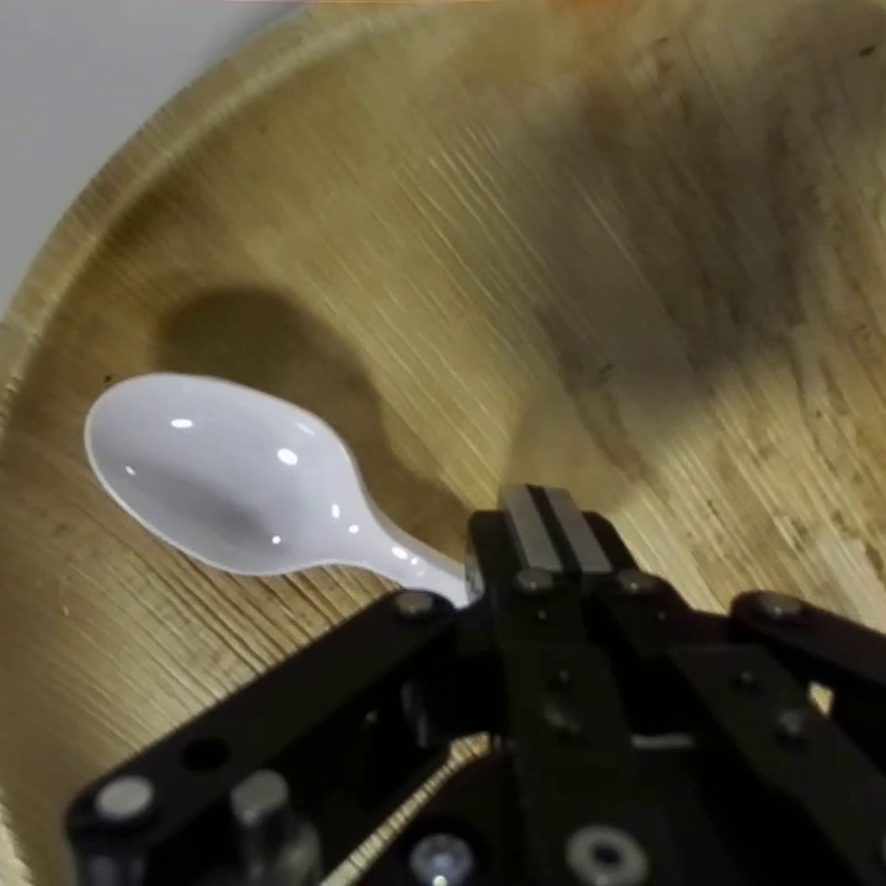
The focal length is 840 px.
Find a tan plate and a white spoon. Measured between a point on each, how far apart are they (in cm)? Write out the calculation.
Tan plate: at (674, 256), depth ≈ 17.1 cm
White spoon: at (220, 463), depth ≈ 17.3 cm
Difference across the image ≈ 10.2 cm
Depth difference = 17.3 - 17.1 = 0.2 cm
Distance = √(difference across the image² + depth difference²) = √(10.2² + 0.2²) = 10.2 cm
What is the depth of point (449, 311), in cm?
17.5
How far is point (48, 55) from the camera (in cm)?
17.8
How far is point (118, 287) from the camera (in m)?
0.169
